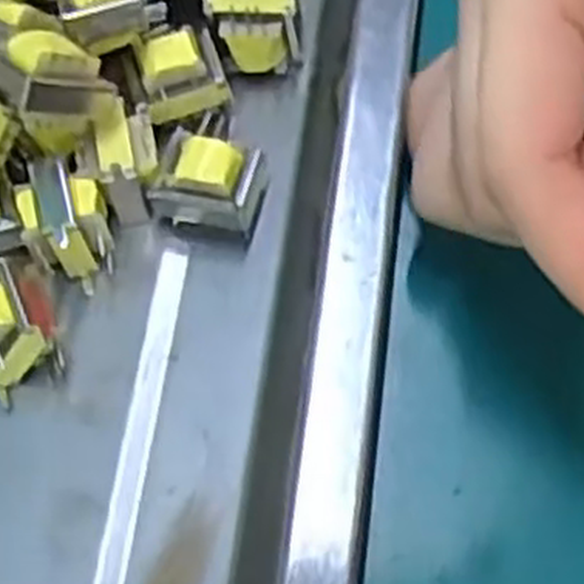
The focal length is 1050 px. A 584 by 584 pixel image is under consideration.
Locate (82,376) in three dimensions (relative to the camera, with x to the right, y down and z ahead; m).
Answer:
(-0.041, 0.017, 0.214)

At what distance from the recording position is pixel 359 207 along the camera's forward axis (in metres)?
0.207

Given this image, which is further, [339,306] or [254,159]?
[254,159]

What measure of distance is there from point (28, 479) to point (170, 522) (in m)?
0.029

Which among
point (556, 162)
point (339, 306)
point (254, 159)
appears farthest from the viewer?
point (254, 159)

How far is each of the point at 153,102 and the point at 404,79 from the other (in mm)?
53

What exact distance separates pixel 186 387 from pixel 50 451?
29 millimetres

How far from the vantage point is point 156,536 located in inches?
7.74

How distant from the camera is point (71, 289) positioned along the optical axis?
222mm

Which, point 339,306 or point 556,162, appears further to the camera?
point 339,306

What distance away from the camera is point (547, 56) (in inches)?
6.40

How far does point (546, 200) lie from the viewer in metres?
0.168

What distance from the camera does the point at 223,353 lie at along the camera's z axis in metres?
0.214

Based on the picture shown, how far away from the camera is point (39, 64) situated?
8.05 inches

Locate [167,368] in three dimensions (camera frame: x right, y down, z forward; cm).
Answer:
(-2.5, 1.6, 21.3)

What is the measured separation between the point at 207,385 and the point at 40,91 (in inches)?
2.48

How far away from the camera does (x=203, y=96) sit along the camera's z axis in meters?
0.231

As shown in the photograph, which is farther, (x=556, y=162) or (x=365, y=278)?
(x=365, y=278)

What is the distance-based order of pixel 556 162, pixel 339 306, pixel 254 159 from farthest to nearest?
pixel 254 159 > pixel 339 306 > pixel 556 162

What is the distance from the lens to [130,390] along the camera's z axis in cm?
21.3

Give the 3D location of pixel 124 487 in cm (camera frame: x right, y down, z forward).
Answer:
(-3.2, 3.7, 20.2)
